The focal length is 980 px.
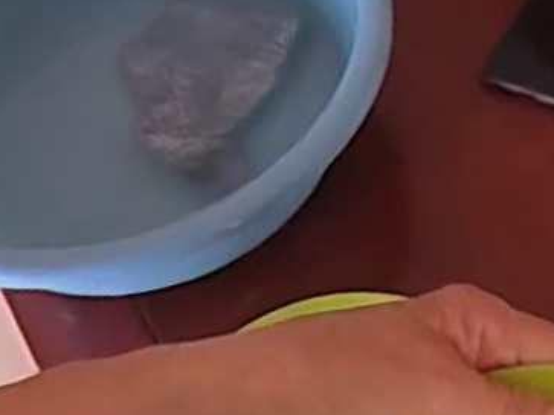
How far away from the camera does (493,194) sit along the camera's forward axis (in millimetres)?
681

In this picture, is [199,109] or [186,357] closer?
[186,357]

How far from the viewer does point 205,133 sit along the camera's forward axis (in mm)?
619

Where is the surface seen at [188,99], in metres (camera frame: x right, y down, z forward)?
(-0.055, -0.069, 0.636)

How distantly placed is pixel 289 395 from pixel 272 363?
10mm

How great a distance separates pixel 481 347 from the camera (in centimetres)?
30.0

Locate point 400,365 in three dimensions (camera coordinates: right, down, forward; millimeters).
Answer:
(35, 45, 281)

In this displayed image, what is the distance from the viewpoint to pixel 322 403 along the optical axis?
0.287m

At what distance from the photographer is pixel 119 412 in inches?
12.02

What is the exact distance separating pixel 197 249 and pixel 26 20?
11.95 inches

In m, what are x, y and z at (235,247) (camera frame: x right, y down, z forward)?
(-0.020, 0.020, 0.507)

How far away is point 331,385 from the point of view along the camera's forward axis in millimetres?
284

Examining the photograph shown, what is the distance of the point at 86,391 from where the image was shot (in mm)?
310

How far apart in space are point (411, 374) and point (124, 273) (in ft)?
0.786

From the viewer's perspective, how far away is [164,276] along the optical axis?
0.496 meters

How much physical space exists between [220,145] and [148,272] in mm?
139

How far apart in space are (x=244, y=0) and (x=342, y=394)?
442 mm

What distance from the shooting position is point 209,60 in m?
0.655

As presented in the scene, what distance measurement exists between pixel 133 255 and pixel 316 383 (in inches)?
8.61
